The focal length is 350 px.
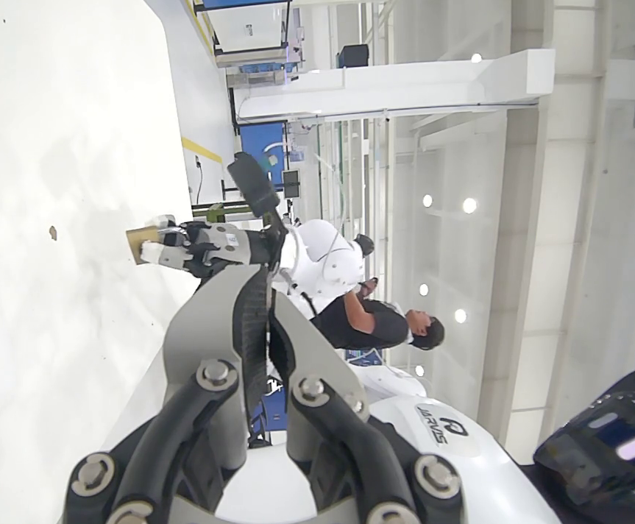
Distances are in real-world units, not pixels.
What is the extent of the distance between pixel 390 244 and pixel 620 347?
3.486 meters

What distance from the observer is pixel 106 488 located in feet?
0.199

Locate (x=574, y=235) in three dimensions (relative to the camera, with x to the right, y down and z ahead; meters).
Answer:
(2.516, -0.252, 3.703)

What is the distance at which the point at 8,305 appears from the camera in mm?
246

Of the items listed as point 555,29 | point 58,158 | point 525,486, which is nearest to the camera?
point 58,158

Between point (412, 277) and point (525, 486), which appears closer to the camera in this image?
point (525, 486)

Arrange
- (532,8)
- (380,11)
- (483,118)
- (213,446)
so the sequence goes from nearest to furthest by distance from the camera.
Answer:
1. (213,446)
2. (532,8)
3. (483,118)
4. (380,11)

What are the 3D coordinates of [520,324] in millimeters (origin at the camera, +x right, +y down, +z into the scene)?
(2181, 671, 3953)

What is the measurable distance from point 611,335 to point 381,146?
408.4cm

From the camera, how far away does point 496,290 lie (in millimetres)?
4460

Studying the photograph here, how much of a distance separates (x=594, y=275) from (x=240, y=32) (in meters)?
4.855

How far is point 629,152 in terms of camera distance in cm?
318.1

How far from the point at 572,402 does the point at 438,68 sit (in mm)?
3791

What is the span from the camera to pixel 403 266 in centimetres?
626.5

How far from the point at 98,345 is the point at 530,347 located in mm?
4496

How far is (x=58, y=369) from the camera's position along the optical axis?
0.981 ft

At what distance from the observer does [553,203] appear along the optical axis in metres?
3.666

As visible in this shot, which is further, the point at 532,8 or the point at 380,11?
the point at 380,11

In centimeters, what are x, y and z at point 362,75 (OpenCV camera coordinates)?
(50.3, -211.6, 425.2)

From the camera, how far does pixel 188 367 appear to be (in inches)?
3.58

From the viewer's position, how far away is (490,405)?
4591 mm

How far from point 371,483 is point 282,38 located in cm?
566.4

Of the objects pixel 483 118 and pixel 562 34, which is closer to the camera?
pixel 562 34
